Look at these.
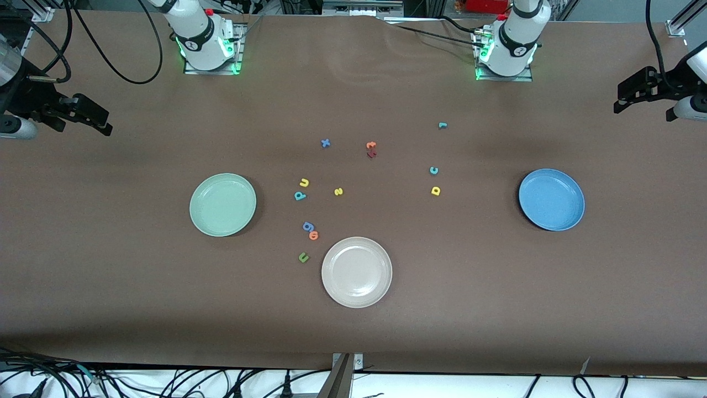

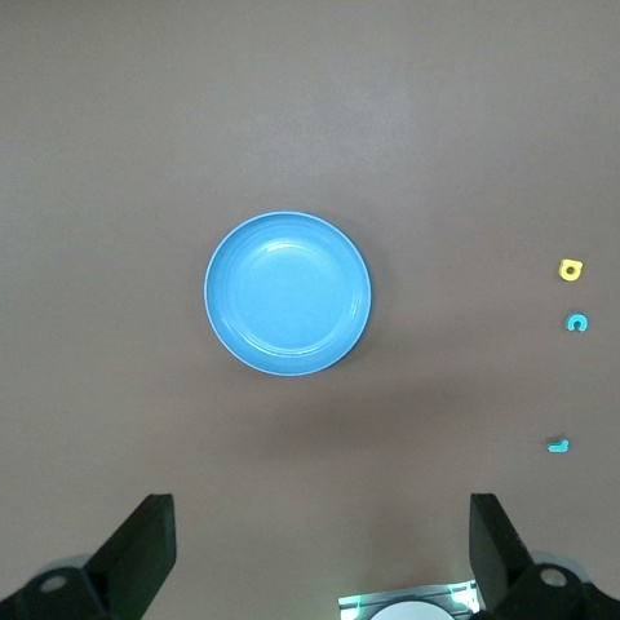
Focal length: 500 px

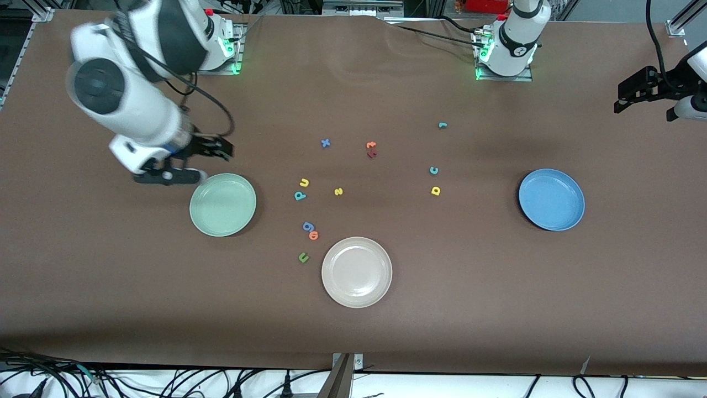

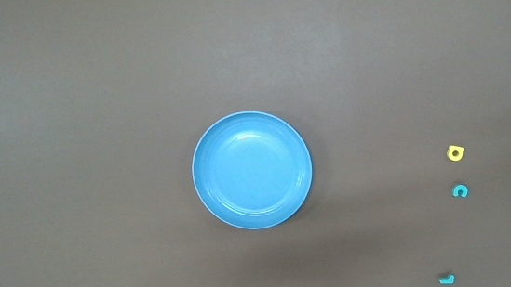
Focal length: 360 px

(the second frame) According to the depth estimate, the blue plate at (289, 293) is 24.1 inches from the camera.
